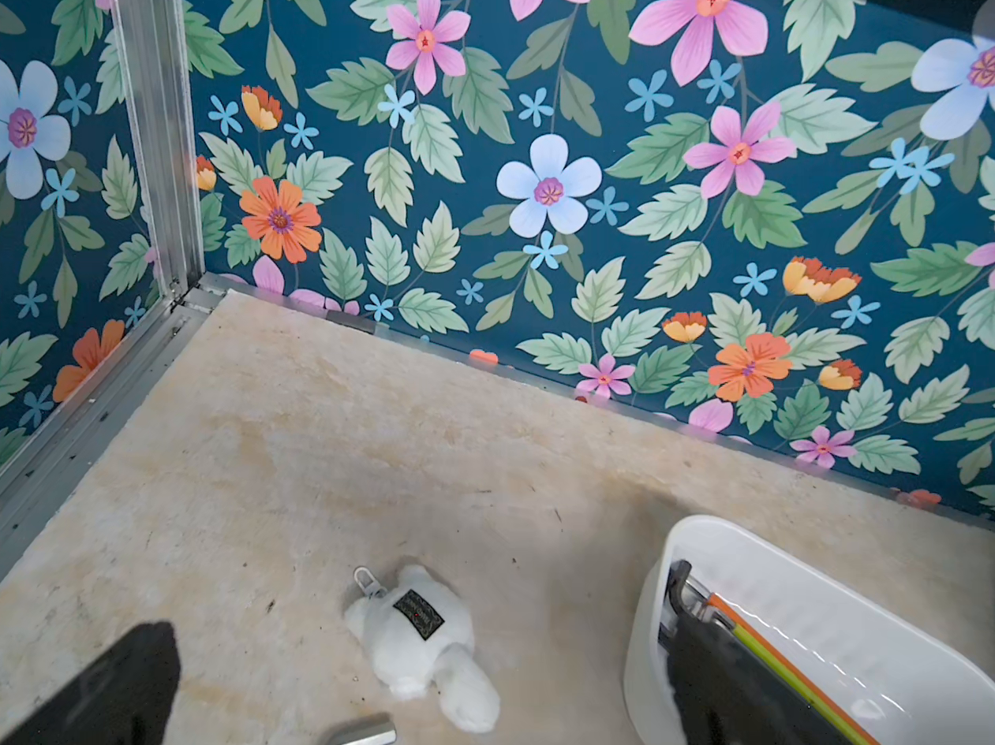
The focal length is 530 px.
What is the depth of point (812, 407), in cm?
54.0
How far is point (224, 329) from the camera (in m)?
0.53
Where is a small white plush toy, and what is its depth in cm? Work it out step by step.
Position in the image: (413, 627)
Endpoints: (378, 676), (472, 622)
Span in the image = sqrt((472 - 378)^2 + (676 - 622)^2) = 108 px
Actual span ≈ 6.4 cm
Distance from the camera = focal length * actual span / span in the image = 530 * 6.4 / 108 = 31.4 cm
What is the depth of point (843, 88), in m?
0.38
